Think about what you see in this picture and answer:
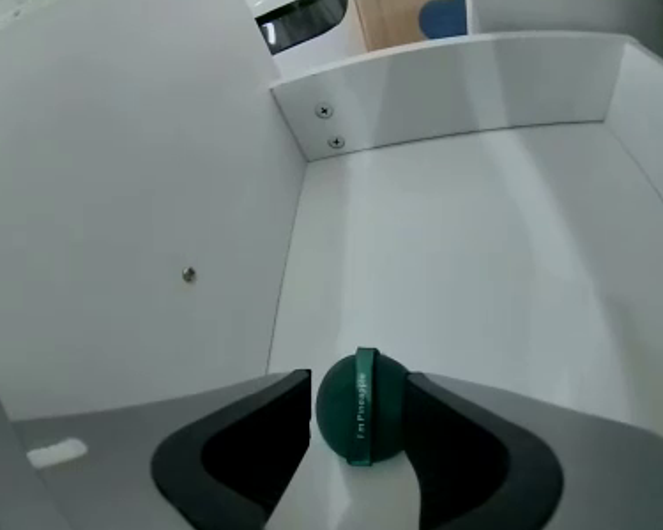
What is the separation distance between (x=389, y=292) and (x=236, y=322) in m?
0.09

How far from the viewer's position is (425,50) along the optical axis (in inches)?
5.68

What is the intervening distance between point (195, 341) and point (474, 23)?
0.26 m

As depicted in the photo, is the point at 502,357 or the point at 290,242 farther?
the point at 290,242

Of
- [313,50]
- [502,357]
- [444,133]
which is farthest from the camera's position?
[313,50]

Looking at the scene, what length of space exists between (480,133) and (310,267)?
18.1 centimetres

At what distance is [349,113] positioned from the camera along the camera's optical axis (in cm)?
19.7

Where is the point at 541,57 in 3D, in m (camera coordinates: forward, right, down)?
(0.126, 0.151, -0.151)

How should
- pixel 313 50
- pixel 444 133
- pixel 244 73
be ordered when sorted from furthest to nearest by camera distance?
1. pixel 313 50
2. pixel 444 133
3. pixel 244 73

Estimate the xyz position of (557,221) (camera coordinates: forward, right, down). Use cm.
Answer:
(13.6, 14.6, -2.6)

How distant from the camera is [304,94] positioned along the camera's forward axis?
0.19 meters

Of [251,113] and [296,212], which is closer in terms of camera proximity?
[251,113]

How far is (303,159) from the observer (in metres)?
0.24

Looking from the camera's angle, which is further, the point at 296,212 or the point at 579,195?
the point at 296,212

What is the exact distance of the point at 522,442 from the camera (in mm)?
46

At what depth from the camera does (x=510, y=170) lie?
6.49 inches

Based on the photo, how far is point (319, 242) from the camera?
19.7 centimetres

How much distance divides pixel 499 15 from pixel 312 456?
1.018ft

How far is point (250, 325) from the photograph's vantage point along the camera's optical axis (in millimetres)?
153

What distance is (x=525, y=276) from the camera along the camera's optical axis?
13.2 cm

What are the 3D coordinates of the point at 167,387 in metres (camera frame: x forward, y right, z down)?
(0.097, -0.067, 0.050)

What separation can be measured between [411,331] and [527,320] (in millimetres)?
66

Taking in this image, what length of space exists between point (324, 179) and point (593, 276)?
21.2 cm
